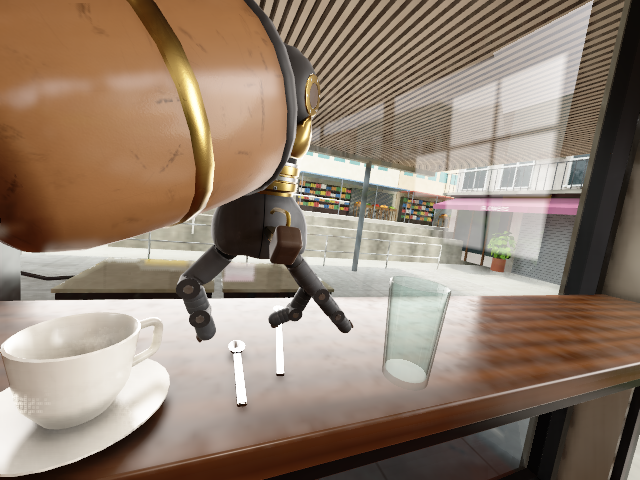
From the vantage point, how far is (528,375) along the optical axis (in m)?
0.386

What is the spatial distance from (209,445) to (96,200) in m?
0.227

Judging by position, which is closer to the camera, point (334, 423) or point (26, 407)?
point (26, 407)

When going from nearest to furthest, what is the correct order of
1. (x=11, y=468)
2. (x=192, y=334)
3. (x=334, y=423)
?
(x=11, y=468), (x=334, y=423), (x=192, y=334)

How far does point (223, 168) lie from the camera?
0.393 ft

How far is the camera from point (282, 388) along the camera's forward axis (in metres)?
0.294

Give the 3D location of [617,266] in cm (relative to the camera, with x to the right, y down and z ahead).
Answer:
(122.2, 10.9, 107.6)

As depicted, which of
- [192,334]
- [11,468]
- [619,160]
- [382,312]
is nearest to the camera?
[11,468]

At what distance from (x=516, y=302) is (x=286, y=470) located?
0.843 metres

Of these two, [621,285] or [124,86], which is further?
[621,285]

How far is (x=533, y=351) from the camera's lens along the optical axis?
0.469 meters

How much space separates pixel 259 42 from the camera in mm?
123

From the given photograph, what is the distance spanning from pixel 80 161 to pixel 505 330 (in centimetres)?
69.9

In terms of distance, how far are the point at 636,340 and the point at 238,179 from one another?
0.920m

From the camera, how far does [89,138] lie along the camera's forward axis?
0.244 feet

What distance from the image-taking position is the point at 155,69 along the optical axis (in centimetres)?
8.5

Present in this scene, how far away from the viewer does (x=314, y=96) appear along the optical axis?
0.224 m

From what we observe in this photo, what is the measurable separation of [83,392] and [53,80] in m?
0.235

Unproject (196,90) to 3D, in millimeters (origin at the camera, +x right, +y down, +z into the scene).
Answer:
(-45, -54, 95)

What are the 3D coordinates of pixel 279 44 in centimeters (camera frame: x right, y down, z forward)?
(-2.0, -9.8, 13.2)

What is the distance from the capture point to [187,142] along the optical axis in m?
0.098

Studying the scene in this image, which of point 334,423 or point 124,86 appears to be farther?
point 334,423

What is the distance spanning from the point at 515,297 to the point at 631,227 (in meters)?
0.677
